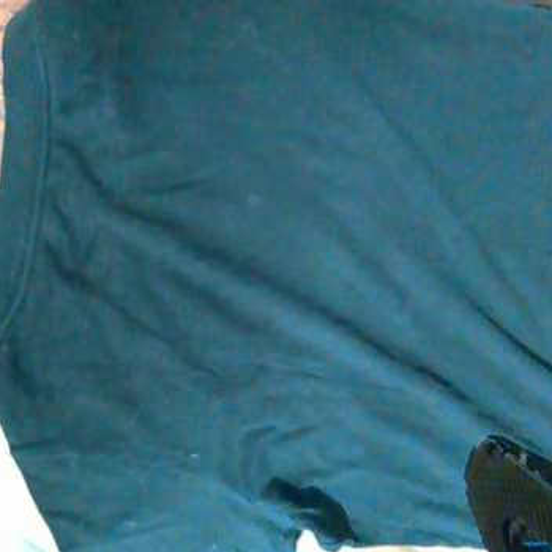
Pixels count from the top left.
Query: Determine whether the dark T-shirt near (360, 245) is within 100 mm of the end-effector fingertips. (Y/N)
Result: N
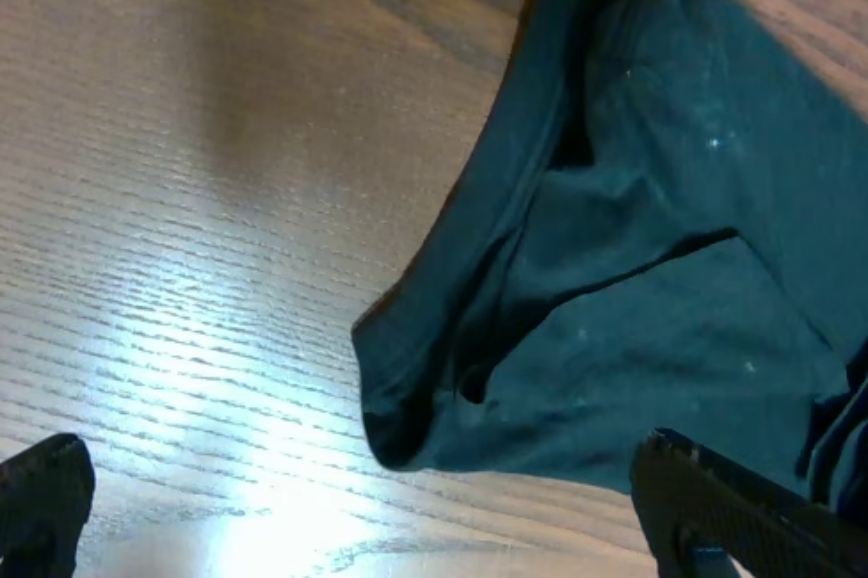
Query: Determine whether the fabric near (666, 278) is within 110 mm of the end-effector fingertips. (Y/N)
Result: N
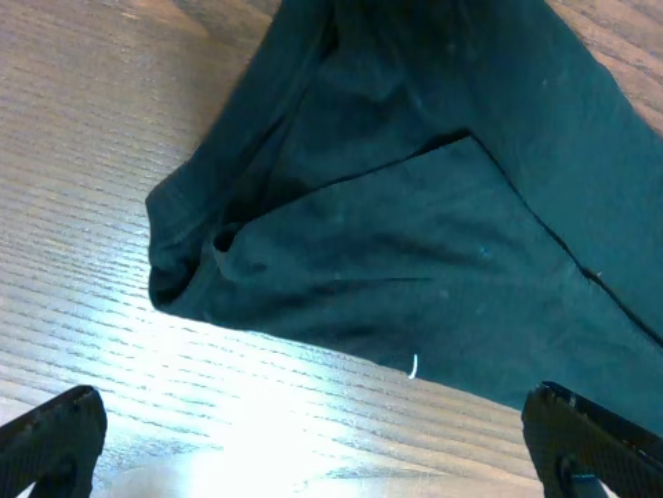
Query: Determine whether the fabric near (430, 202) is within 230 mm of the end-effector fingertips. (Y/N)
Result: Y
